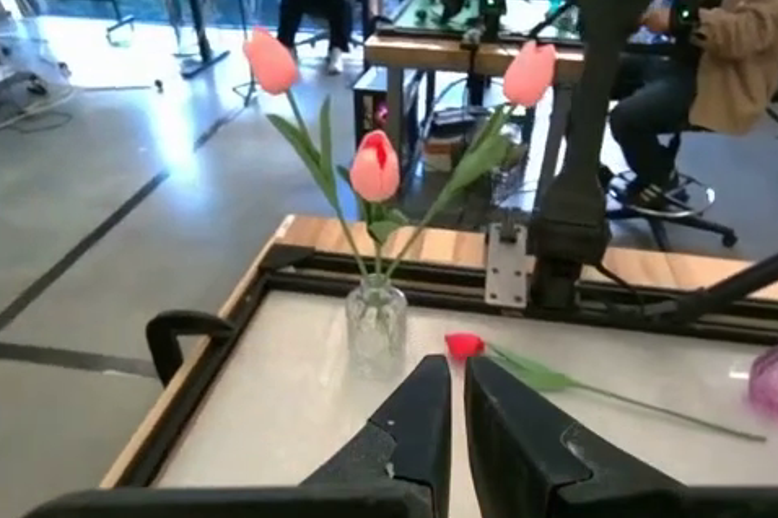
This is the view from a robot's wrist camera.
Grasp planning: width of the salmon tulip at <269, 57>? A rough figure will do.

3 centimetres.

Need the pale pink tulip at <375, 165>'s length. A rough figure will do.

4 centimetres.

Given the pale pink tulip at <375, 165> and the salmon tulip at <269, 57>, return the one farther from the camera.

The salmon tulip.

